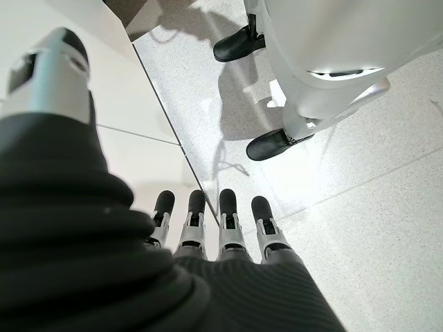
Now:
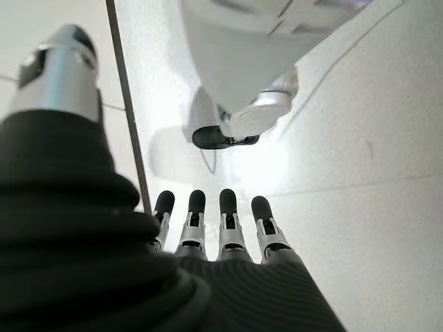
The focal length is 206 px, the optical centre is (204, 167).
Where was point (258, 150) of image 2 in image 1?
[320, 144]
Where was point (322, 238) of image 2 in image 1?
[428, 217]
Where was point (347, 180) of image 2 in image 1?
[430, 145]
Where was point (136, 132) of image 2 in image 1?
[191, 163]
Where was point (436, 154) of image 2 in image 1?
out of view
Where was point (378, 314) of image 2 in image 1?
out of view
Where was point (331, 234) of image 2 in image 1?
[436, 210]
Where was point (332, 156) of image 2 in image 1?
[403, 126]
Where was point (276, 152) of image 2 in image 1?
[340, 140]
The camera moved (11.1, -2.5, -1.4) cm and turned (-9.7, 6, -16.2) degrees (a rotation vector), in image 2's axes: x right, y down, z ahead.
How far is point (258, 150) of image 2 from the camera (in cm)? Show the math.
Match in image 1: (320, 144)
Lens distortion: small
Corrected for the turn = (320, 144) rotated by (9.7, -6, 16.2) degrees = (302, 140)
Shift in x = 302 - 258 = 44 px
Pixels from centre = 302 - 204 = 98 px
Depth = (focal length · move right - pixels from centre · move ahead) / shift = (206 · 11.1 - 98 · (-1.4)) / 44 = (2286.6 - (-137.2)) / 44 = 2423.8 / 44 = 55.1 cm
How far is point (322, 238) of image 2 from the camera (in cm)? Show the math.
Match in image 1: (428, 217)
Lens distortion: too large to triangulate
Depth by eye ≈ 56.6 cm
